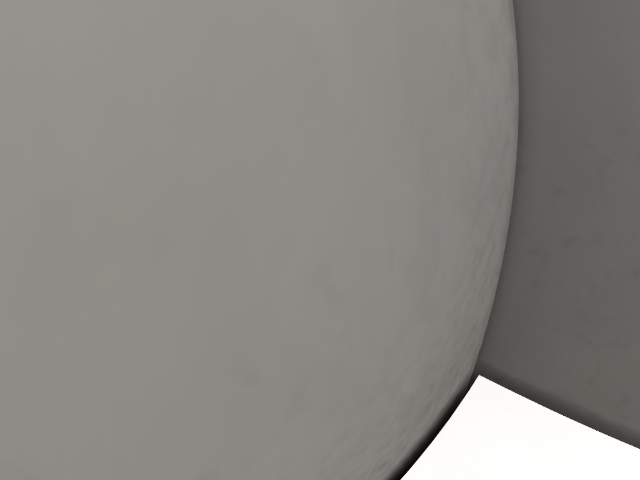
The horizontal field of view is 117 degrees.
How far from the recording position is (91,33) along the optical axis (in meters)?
0.071

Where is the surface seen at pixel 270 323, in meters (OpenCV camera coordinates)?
(-0.028, 0.047, 0.172)

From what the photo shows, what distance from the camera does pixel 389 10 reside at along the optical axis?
0.528ft

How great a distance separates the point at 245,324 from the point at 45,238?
107 millimetres

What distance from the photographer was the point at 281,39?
12.3cm

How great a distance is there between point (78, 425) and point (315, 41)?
0.223 meters

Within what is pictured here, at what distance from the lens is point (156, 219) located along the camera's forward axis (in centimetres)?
11.2

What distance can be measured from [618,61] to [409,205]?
0.423 metres

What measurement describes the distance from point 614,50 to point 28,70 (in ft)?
1.925

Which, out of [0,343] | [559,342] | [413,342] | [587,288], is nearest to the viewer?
[0,343]

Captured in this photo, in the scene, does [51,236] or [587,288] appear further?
[587,288]

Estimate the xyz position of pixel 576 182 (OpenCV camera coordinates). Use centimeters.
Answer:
(42.8, -9.6, 39.5)

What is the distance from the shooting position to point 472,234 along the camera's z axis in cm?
37.6

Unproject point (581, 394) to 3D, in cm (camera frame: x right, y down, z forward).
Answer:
(66.0, 39.0, 52.8)

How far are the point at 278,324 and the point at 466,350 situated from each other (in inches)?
22.83

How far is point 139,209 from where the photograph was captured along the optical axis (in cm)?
10.6

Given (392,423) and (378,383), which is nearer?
(378,383)

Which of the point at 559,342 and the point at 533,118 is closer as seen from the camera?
the point at 533,118

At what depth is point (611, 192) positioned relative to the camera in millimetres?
349

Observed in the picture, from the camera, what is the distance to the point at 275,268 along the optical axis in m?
0.163

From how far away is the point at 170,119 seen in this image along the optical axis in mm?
103

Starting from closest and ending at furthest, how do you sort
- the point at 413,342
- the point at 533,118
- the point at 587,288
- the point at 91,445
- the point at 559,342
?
the point at 91,445 < the point at 413,342 < the point at 533,118 < the point at 587,288 < the point at 559,342

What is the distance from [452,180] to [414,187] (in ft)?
0.248
